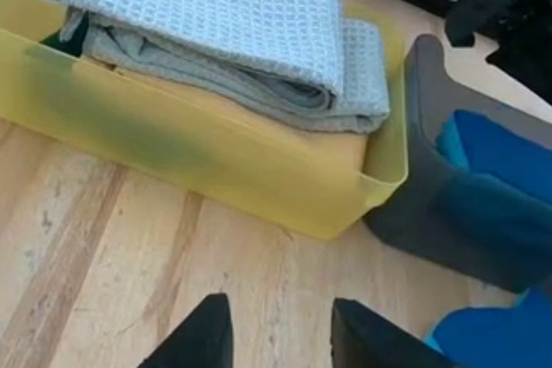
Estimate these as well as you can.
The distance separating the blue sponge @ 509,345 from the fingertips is 267 millimetres.
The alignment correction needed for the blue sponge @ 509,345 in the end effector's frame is 153 millimetres right and 124 millimetres down.
